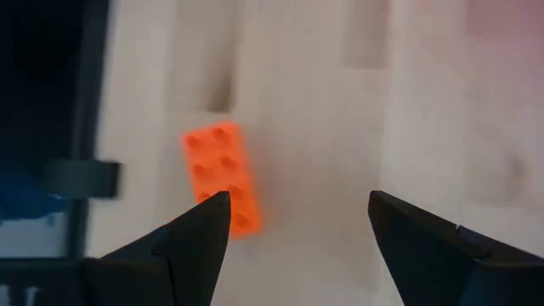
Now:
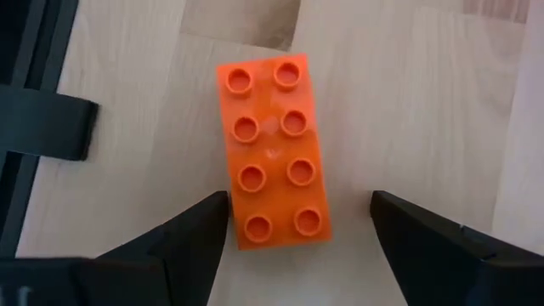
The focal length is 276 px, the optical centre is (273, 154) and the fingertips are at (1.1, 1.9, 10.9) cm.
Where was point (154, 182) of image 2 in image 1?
[159, 208]
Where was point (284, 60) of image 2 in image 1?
[216, 127]
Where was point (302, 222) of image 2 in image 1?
[237, 221]
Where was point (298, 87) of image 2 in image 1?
[226, 142]
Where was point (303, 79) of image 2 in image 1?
[230, 136]
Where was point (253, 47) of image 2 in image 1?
[208, 113]
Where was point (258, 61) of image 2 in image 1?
[202, 129]
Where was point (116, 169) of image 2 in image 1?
[135, 202]
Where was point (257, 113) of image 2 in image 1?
[204, 161]
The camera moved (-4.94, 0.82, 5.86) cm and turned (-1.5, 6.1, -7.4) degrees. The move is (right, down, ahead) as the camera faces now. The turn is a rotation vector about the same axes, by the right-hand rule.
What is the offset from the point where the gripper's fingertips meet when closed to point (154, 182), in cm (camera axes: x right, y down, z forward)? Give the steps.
Match in image 1: (159, 208)
Lens distortion: small
With the camera's turn undone = (159, 208) rotated by (1.5, -6.1, 7.4) degrees = (118, 185)
Disparity in x = 118 - 154 = -36 px
Pixels from centre = 118 - 273 = -155 px
Depth = (focal length × move right - pixels from centre × move ahead) / disparity = (276 × (-4.94) - (-155) × 5.86) / (-36) = (-1363.44 - (-908.3)) / (-36) = -455.14 / (-36) = 12.6 cm
Right of the camera = (x - centre x) × depth / focal length = (154 - 273) × 12.6 / 276 = -5.4 cm
Down from the camera = (y - centre y) × depth / focal length = (182 - 154) × 12.6 / 276 = 1.3 cm
From the fingertips = (right, down, depth) - fingertips = (-5.4, 1.3, 12.6) - (1.1, 1.9, 10.9) = (-6.5, -0.6, 1.7) cm
Is that point where the fingertips would close? no
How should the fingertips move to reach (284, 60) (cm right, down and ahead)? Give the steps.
Match in image 1: (216, 127)
Lens distortion: small
With the camera's turn undone = (216, 127) rotated by (1.5, -6.1, 7.4) degrees = (189, 110)
Disparity in x = 189 - 284 = -95 px
Pixels from centre = 189 - 273 = -84 px
Depth = (focal length × move right - pixels from centre × move ahead) / disparity = (276 × (-4.94) - (-84) × 5.86) / (-95) = (-1363.44 - (-492.24)) / (-95) = -871.2 / (-95) = 9.2 cm
Right of the camera = (x - centre x) × depth / focal length = (284 - 273) × 9.2 / 276 = 0.4 cm
Down from the camera = (y - centre y) × depth / focal length = (60 - 154) × 9.2 / 276 = -3.1 cm
From the fingertips = (right, down, depth) - fingertips = (0.4, -3.1, 9.2) - (1.1, 1.9, 10.9) = (-0.7, -5.0, -1.7) cm
Is that point where the fingertips would close? no
